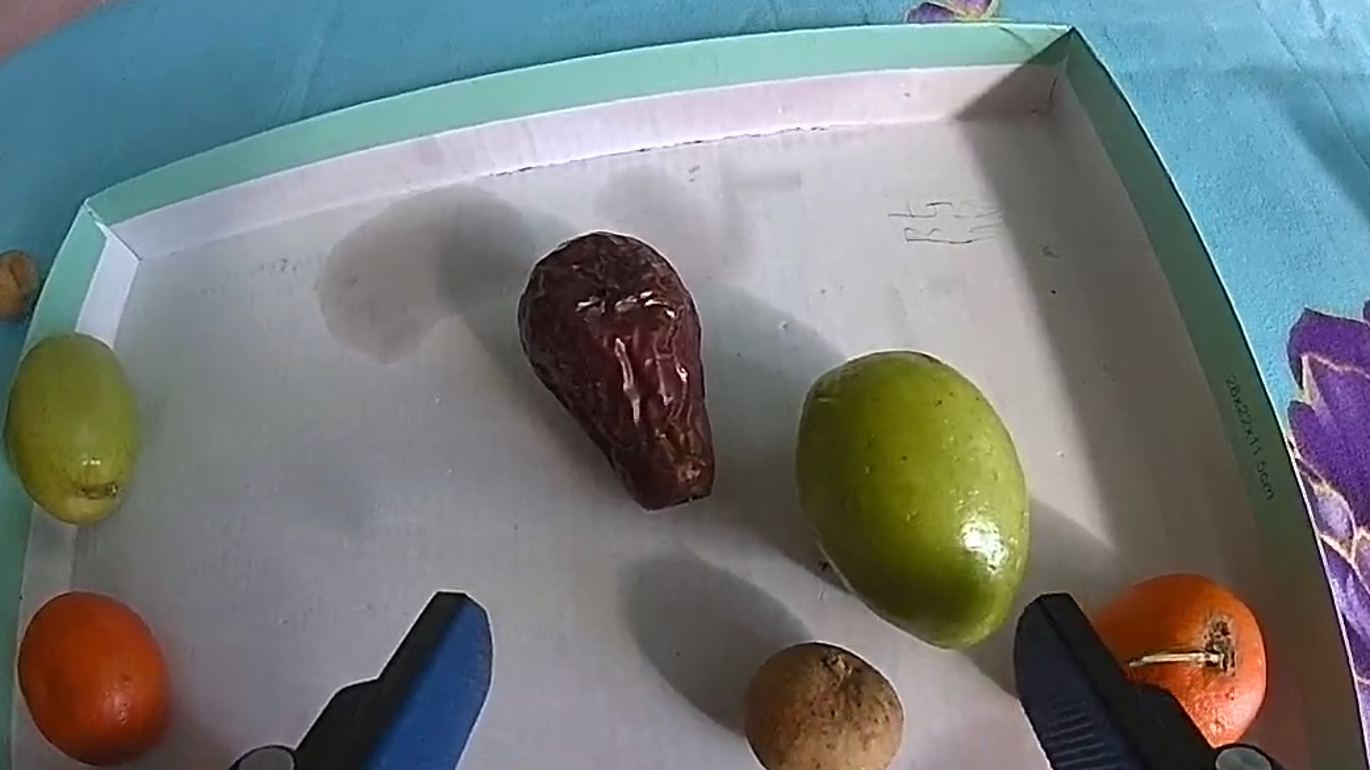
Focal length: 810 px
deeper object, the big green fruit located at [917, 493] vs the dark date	dark date
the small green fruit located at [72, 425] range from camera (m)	0.137
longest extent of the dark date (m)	0.050
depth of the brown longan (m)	0.118
